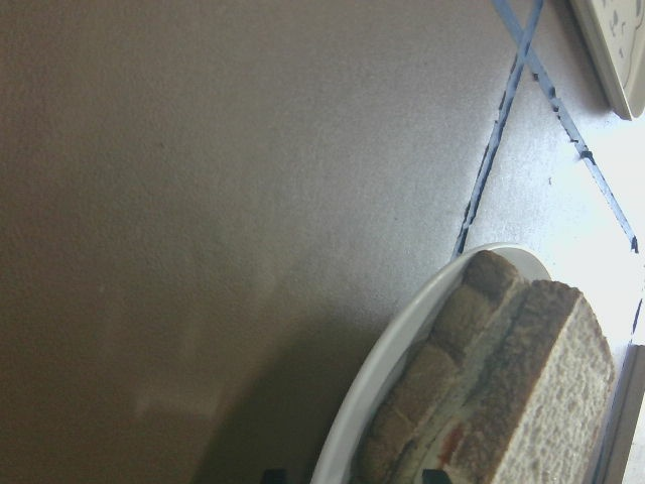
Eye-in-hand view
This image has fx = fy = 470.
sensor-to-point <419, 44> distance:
19 cm
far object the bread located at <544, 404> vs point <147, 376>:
The bread located at <544, 404>
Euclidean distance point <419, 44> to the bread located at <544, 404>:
14 cm
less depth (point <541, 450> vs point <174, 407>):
Point <174, 407>
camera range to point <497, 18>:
23 cm
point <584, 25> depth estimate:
28 cm
